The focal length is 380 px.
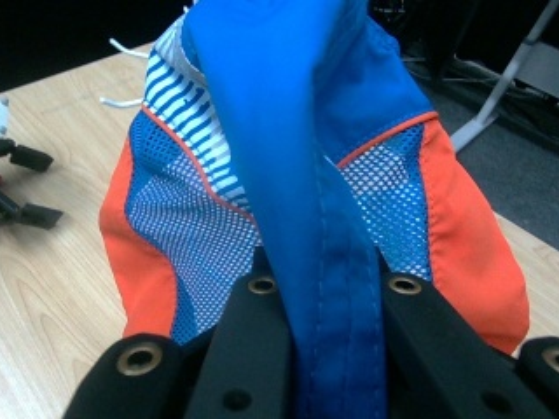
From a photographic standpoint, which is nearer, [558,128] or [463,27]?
[463,27]

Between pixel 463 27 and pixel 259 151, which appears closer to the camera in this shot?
pixel 259 151

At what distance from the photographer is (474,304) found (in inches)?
4.44

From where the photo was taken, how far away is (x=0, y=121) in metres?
0.34

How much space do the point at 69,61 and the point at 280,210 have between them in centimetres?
163.9

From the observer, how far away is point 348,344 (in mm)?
70

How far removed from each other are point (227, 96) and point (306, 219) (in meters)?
0.04

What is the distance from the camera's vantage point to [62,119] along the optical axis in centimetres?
52.7

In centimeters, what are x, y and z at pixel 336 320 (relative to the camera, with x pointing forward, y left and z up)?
(7.1, -1.1, -2.1)

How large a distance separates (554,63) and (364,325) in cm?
174.0

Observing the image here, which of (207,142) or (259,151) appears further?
(207,142)

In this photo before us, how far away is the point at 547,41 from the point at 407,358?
1.91 meters

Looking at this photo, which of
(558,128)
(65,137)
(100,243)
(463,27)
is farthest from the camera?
(558,128)

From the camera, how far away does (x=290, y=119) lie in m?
0.08

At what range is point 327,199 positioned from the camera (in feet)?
0.26

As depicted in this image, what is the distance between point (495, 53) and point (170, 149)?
7.422ft

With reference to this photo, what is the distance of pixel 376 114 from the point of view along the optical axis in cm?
11.8

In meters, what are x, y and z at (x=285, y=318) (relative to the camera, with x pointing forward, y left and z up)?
(0.069, -0.001, -0.020)

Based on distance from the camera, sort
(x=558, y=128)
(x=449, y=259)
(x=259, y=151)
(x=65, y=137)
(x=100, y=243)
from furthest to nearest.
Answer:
(x=558, y=128) > (x=65, y=137) > (x=100, y=243) > (x=449, y=259) > (x=259, y=151)

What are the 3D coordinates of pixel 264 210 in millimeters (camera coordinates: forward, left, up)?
(80, 3, 0)

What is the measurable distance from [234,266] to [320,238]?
47 millimetres

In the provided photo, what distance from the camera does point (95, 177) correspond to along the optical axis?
1.537ft

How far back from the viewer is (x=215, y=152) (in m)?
0.12
